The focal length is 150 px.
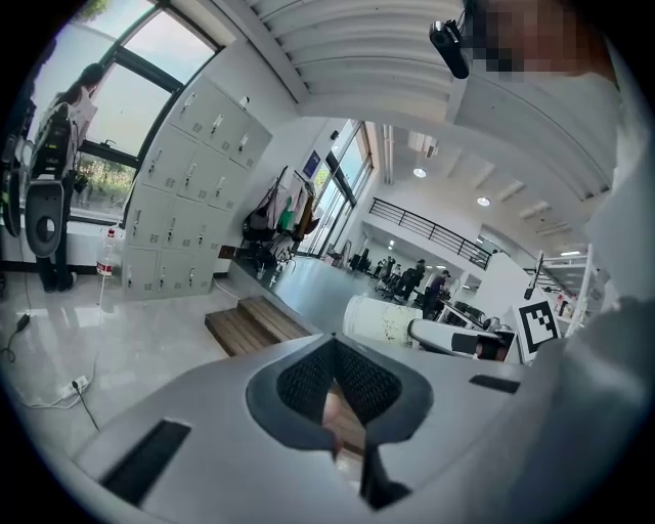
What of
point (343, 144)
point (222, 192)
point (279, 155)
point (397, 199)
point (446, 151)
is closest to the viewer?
point (222, 192)

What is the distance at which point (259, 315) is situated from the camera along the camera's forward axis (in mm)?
1395

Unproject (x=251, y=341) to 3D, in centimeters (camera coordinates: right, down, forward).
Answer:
(-66.8, 70.9, 114.9)

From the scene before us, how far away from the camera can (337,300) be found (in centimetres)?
256.7

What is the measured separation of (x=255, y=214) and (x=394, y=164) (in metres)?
7.84

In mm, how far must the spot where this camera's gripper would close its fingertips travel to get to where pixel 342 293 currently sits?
3064

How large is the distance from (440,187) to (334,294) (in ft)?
24.86

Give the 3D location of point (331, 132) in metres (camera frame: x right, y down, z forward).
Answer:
(0.040, -2.602, 2.647)

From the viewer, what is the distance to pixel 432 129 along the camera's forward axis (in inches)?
44.55

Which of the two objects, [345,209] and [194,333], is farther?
[345,209]

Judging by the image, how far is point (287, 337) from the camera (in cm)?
129.4

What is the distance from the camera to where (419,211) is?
665.6 cm

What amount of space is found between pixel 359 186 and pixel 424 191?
3.30 metres

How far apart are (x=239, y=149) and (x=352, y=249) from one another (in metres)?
6.75

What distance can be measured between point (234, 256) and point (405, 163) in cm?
834.4

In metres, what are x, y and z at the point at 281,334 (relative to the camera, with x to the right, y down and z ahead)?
(-0.432, 0.692, 1.299)

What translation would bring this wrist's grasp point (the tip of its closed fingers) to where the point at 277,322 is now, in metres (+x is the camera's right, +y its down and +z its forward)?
(-0.519, 0.586, 1.320)

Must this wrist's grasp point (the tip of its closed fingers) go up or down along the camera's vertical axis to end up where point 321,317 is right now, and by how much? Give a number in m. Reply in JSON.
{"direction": "down", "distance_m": 0.644}

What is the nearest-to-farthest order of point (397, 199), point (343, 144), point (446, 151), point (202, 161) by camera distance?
point (202, 161) < point (343, 144) < point (446, 151) < point (397, 199)

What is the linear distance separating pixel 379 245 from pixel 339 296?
17.687ft

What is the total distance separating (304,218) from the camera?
253.0 centimetres

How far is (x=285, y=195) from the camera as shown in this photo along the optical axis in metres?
2.10

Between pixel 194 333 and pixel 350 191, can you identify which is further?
pixel 350 191

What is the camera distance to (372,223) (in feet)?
24.66

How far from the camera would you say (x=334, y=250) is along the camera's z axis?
265.58 inches

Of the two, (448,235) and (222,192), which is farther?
(448,235)

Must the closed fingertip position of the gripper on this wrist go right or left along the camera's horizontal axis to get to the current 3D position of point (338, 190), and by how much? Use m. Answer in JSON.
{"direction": "right", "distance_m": 0.305}
